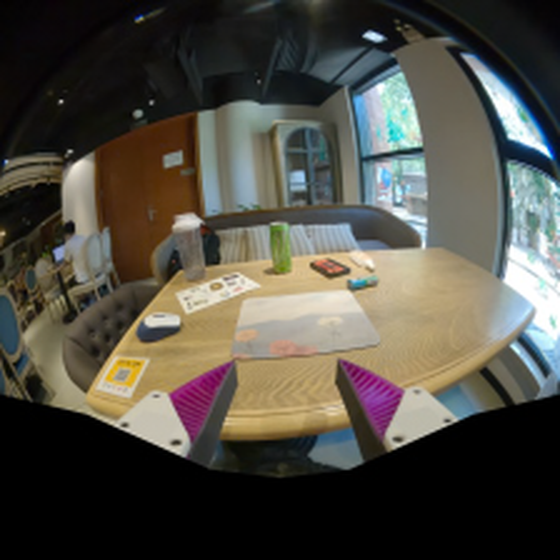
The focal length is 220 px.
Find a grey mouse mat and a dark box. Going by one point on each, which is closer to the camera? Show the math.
Grey mouse mat: at (306, 321), depth ≈ 42.0 cm
Dark box: at (331, 266), depth ≈ 64.8 cm
Compare the depths: 42.0 < 64.8
Answer: grey mouse mat
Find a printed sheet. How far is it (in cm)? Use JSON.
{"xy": [216, 291], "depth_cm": 59.3}
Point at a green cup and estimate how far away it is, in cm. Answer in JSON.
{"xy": [281, 246], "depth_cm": 63.8}
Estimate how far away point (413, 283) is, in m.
0.515
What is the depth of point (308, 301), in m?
0.493
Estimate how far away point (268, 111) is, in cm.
262.9
